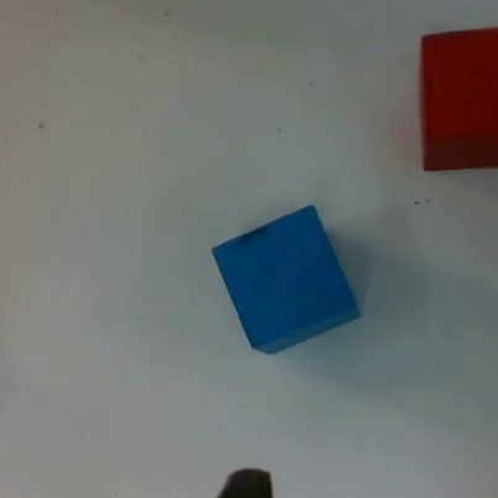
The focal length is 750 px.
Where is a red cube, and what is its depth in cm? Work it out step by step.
Pixel: (481, 95)
Opposite edges: (477, 30), (484, 167)
Size in pixels = sqrt((484 - 477)^2 + (167 - 30)^2) = 137 px
True size ≈ 6.3 cm
Depth = focal length * true size / size in pixels = 750 * 6.3 / 137 = 34.5 cm
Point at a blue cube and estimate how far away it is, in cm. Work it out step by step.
Pixel: (284, 277)
Opposite edges: (233, 305), (337, 259)
Size in pixels = sqrt((337 - 233)^2 + (305 - 259)^2) = 114 px
True size ≈ 5.0 cm
Depth = focal length * true size / size in pixels = 750 * 5.0 / 114 = 32.9 cm
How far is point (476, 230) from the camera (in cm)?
37.3
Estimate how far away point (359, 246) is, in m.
0.379
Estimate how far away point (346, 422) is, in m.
0.367
